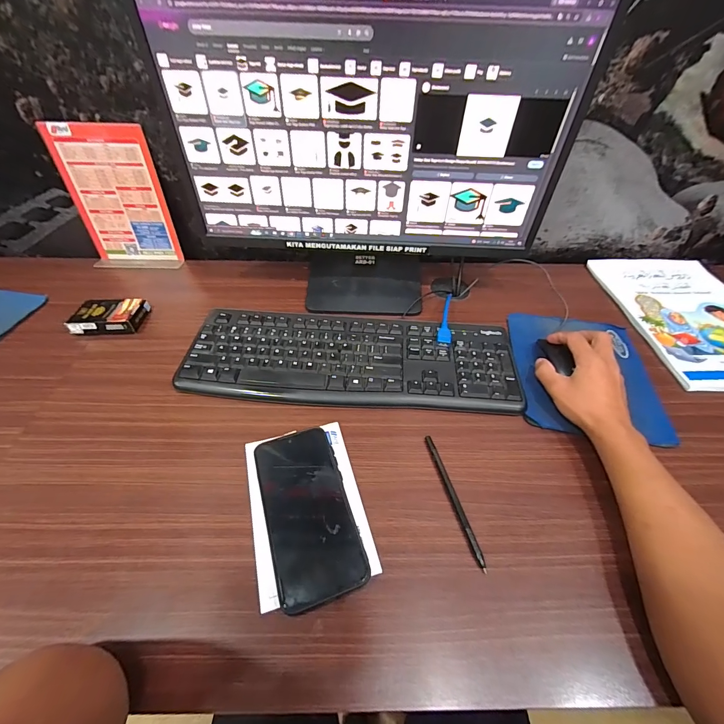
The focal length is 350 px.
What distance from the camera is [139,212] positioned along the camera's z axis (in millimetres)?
592

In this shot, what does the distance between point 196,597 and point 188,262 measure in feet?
1.83

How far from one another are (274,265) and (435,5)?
421 millimetres

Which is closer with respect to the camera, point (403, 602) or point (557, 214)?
point (403, 602)

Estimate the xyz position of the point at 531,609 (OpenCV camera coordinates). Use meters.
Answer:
(0.146, 0.213, 0.300)

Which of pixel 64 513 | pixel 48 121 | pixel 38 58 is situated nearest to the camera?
pixel 64 513

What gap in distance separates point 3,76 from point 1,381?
1.373 feet

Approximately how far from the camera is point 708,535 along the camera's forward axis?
28.2 centimetres

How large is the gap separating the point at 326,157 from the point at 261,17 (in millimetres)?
141

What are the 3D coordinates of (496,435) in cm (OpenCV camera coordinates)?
(15.9, 8.7, 41.2)

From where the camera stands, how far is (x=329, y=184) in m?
0.47

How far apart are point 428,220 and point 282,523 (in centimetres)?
43.2

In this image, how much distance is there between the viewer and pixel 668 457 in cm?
40.9

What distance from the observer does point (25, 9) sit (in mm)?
432

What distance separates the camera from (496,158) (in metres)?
0.44

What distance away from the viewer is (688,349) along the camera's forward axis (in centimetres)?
50.6

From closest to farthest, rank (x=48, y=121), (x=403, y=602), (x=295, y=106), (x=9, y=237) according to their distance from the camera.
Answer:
(x=403, y=602) → (x=295, y=106) → (x=48, y=121) → (x=9, y=237)

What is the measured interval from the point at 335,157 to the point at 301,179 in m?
0.05

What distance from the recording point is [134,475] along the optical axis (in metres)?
0.37

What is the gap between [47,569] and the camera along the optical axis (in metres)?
0.31

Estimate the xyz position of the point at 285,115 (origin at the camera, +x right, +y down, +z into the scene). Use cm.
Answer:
(-9.1, -29.5, 41.7)

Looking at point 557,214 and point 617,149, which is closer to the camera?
point 617,149
